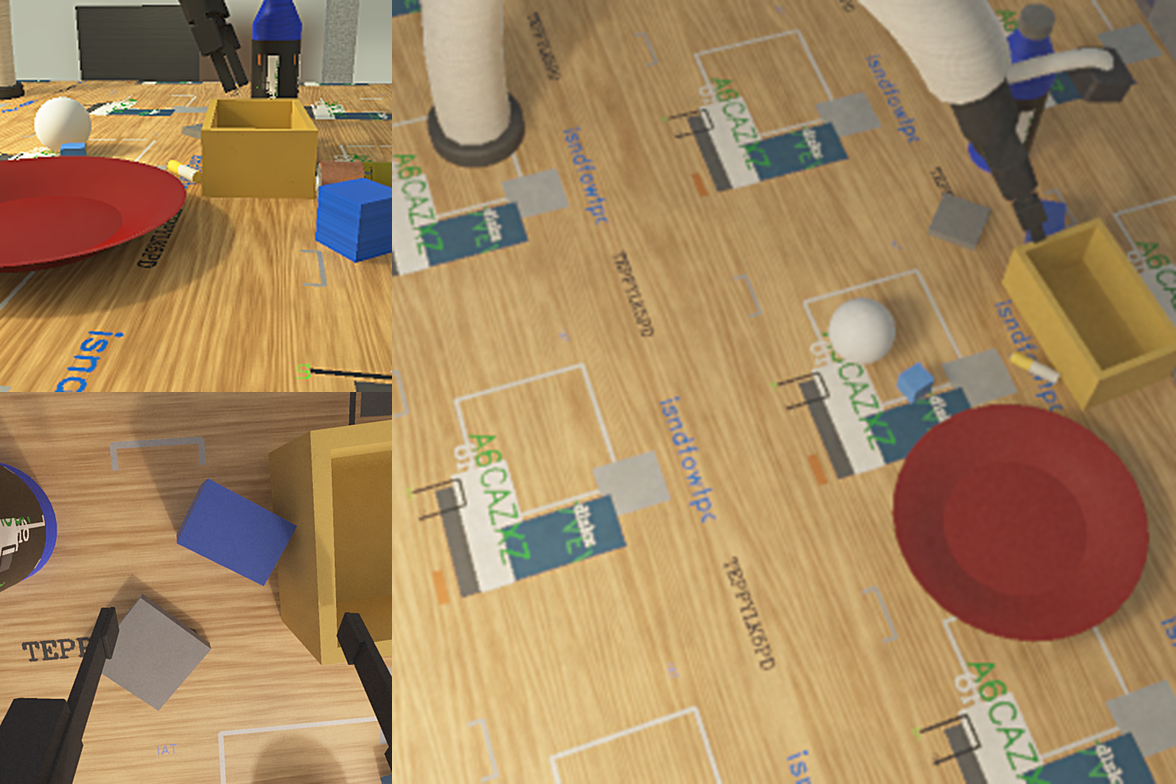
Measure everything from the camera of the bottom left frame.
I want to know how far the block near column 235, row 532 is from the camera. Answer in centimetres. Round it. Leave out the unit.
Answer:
14
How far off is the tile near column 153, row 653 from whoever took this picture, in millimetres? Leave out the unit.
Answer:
180
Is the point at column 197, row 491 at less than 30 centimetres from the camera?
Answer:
yes
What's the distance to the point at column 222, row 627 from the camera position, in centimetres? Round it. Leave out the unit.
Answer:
19
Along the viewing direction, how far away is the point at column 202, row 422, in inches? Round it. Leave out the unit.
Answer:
6
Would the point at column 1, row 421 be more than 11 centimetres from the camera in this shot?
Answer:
yes
